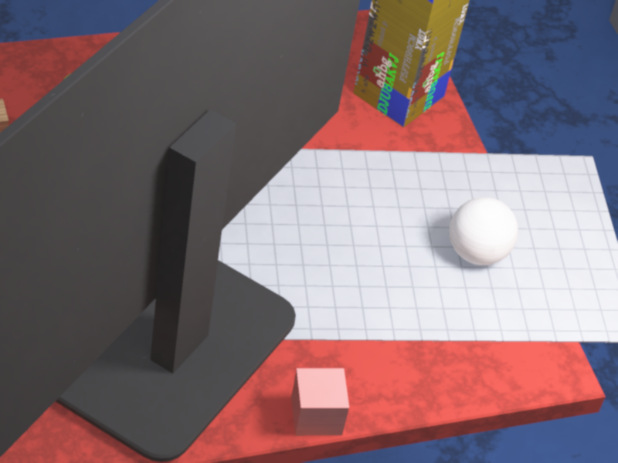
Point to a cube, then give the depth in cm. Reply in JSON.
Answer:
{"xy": [320, 402], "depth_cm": 141.2}

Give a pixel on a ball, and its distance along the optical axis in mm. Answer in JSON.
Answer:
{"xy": [483, 231], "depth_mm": 1551}

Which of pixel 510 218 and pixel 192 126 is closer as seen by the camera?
pixel 192 126

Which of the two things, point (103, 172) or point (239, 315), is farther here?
point (239, 315)

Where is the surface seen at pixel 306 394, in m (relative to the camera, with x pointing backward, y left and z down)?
(-1.416, 0.002, 0.142)

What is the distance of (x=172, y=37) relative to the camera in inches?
46.03

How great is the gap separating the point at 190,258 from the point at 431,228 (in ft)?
1.166

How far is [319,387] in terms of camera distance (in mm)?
1422

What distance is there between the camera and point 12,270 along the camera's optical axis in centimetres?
112.8

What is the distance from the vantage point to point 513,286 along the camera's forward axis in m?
1.585

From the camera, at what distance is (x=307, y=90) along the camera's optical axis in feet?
4.846

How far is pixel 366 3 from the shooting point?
307.8cm

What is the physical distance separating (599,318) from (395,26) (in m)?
0.355

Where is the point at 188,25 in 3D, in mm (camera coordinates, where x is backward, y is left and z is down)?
(-1182, 88, -150)

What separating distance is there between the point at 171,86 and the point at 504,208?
466mm

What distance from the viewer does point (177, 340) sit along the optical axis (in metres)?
1.417

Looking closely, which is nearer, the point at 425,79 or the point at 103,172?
the point at 103,172

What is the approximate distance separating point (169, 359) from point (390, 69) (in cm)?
42.5

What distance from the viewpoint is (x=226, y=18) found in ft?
4.060
